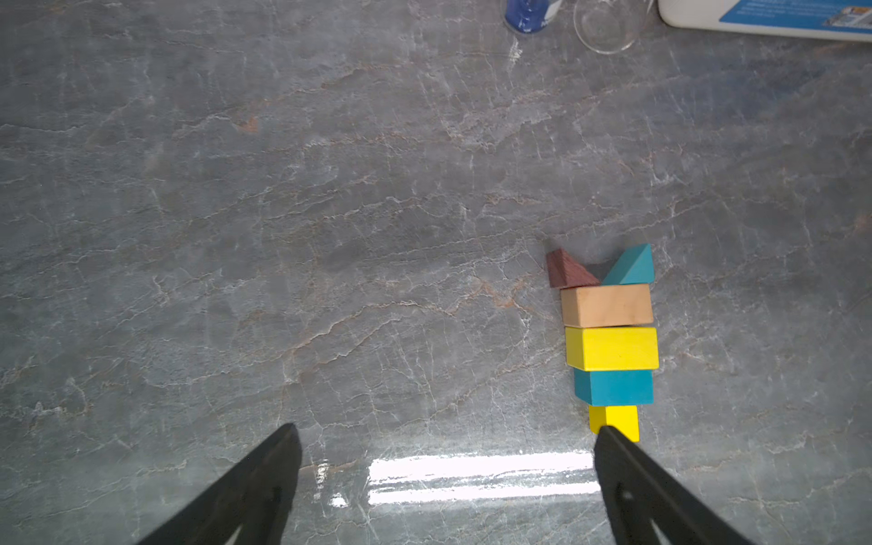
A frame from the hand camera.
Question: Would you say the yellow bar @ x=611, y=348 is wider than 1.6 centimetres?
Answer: Yep

